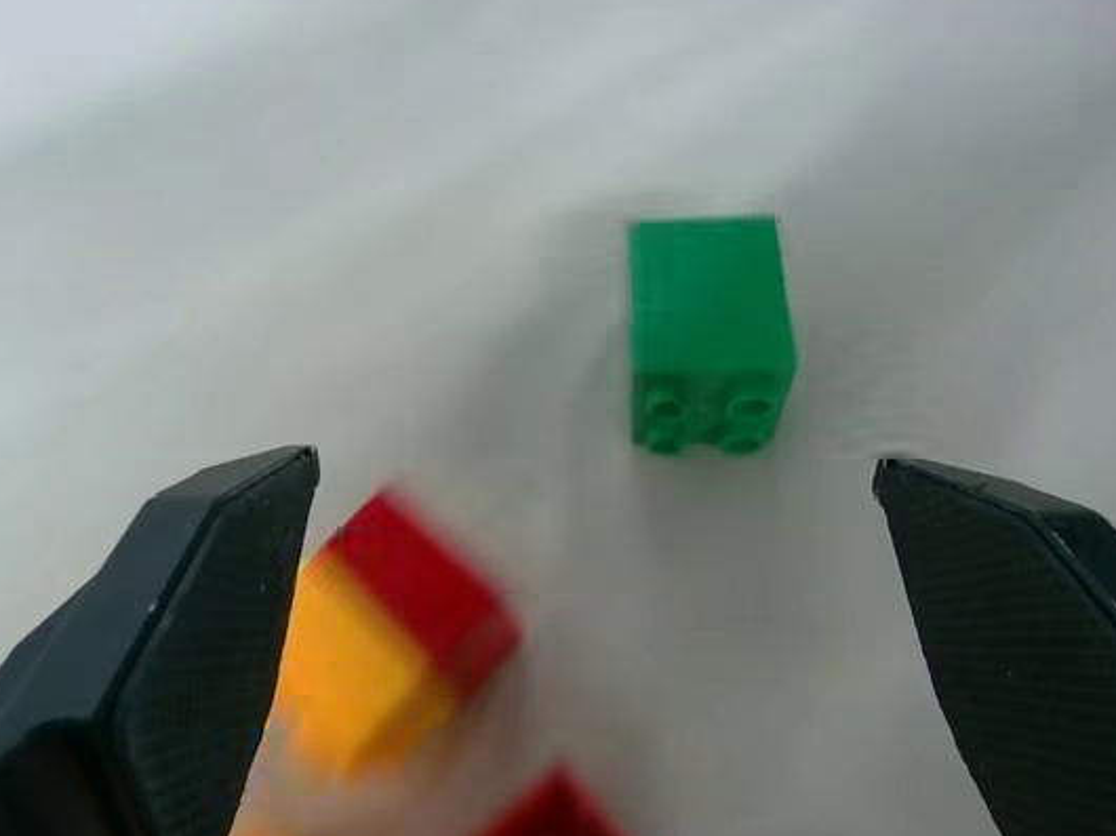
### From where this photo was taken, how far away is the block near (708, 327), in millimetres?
Approx. 168mm.

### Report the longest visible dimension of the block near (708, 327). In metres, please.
Approx. 0.05m.

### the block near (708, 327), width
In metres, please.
Approx. 0.03m.

